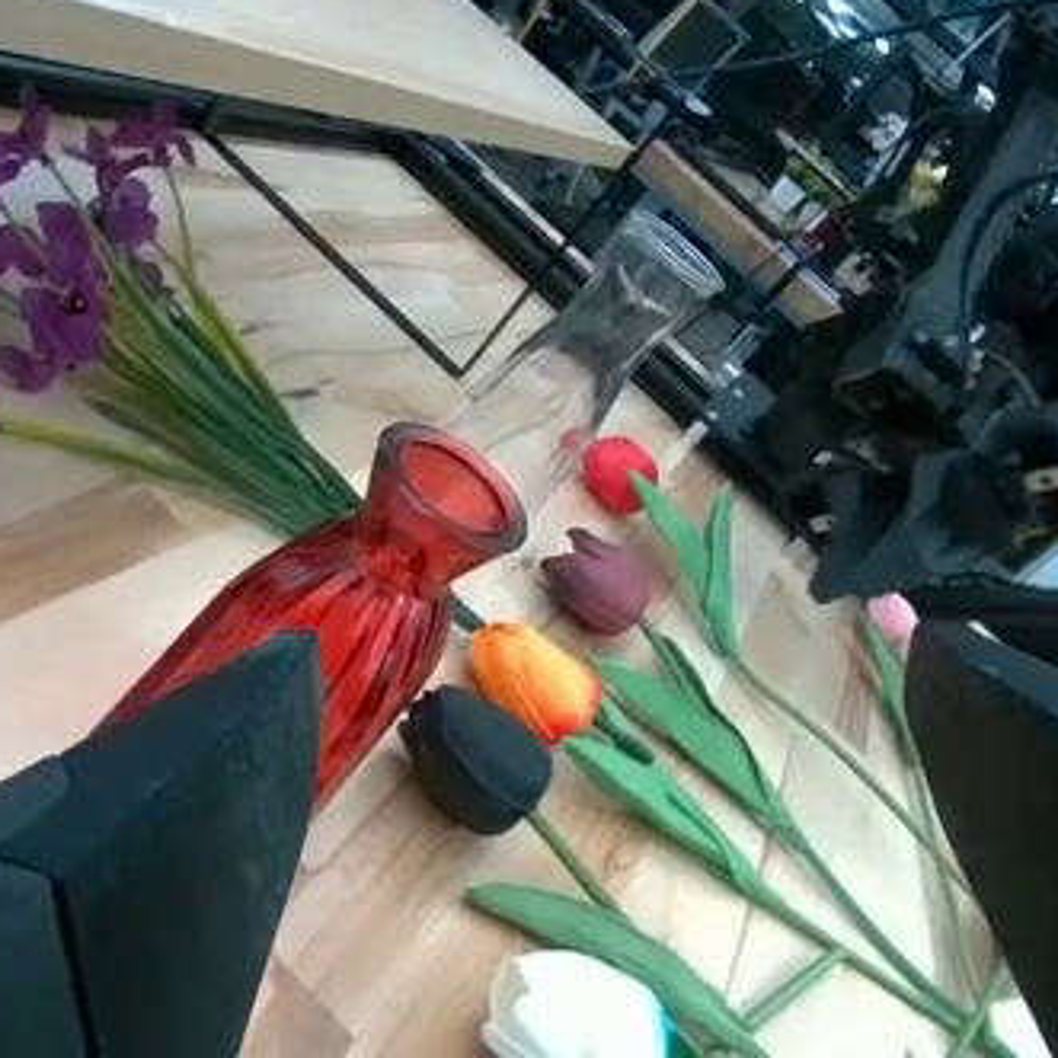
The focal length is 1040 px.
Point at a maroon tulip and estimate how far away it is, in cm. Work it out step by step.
Position in the image: (599, 580)
Edges: (571, 553), (639, 621)
Size in the image = √((639 - 571)² + (621 - 553)²) = 96 px
Actual size ≈ 4.0 cm
Depth = focal length × actual size / size in the image = 1040 × 4.0 / 96 = 43.3 cm
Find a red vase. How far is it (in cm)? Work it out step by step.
Position in the image: (350, 583)
Edges: (259, 562), (408, 698)
Size in the image = √((408 - 259)² + (698 - 562)²) = 202 px
Actual size ≈ 4.4 cm
Depth = focal length × actual size / size in the image = 1040 × 4.4 / 202 = 22.7 cm
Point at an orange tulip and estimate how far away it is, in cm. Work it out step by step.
Position in the image: (535, 679)
Edges: (475, 633), (589, 721)
Size in the image = √((589 - 475)² + (721 - 633)²) = 144 px
Actual size ≈ 4.8 cm
Depth = focal length × actual size / size in the image = 1040 × 4.8 / 144 = 34.7 cm
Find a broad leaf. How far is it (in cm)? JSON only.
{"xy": [570, 925], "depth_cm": 29.8}
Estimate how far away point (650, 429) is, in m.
0.699
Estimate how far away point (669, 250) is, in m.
0.396
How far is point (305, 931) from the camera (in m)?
0.245
